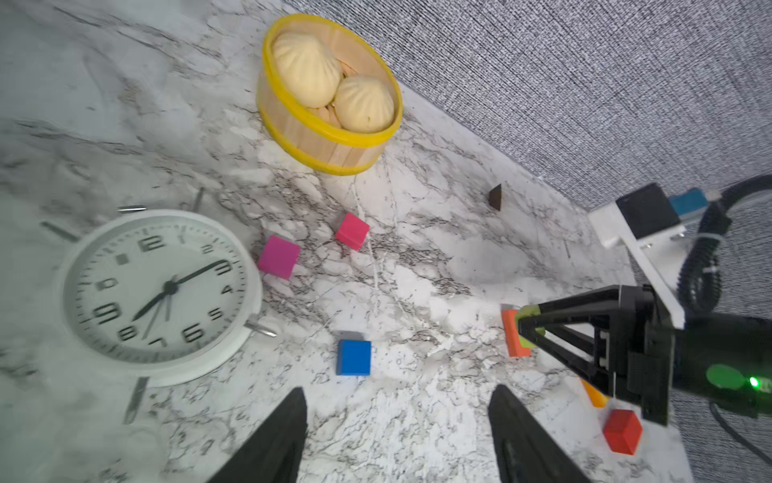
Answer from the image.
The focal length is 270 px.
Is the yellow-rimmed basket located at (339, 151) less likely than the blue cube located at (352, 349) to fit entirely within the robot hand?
yes
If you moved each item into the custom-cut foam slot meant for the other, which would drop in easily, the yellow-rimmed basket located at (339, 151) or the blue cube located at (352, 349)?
the blue cube
